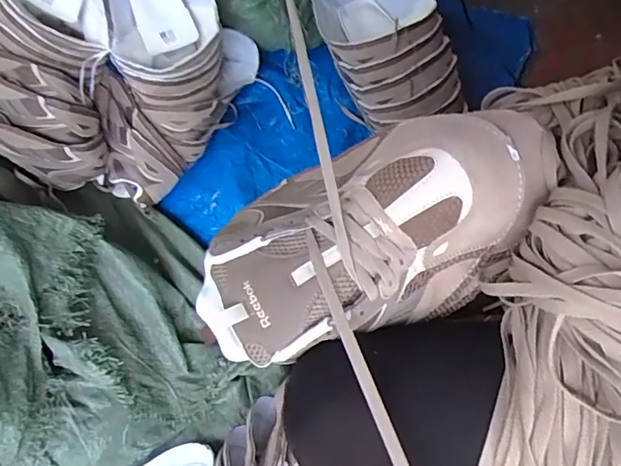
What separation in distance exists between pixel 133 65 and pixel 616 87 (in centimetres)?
67.6

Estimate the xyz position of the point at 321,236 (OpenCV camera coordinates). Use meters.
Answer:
(0.008, 0.002, 0.325)

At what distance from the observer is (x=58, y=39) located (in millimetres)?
744

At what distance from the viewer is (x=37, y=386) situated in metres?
0.666

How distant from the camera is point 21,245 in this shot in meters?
0.667

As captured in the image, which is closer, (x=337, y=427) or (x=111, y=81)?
(x=337, y=427)

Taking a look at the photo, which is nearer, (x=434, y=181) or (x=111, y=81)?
(x=434, y=181)

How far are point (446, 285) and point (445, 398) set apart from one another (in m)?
0.437

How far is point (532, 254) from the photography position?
0.289 metres

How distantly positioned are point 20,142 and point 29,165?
43mm

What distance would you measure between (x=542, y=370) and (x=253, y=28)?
0.795 metres

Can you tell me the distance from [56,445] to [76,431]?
0.095 feet

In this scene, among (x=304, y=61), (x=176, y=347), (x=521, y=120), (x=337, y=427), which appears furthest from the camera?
(x=176, y=347)

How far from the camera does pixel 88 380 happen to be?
706 mm

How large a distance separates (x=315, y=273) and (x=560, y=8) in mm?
888

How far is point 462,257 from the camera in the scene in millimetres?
324

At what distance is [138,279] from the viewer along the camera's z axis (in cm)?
77.0

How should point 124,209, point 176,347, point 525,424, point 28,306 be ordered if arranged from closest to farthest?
1. point 525,424
2. point 28,306
3. point 176,347
4. point 124,209

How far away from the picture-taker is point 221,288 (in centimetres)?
33.3

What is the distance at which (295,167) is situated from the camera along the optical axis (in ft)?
3.005

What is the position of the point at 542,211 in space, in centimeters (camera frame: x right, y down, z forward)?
(13.5, -1.3, 28.0)

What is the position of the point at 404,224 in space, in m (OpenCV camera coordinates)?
(0.060, -0.006, 0.306)

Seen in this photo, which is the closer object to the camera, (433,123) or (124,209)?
(433,123)
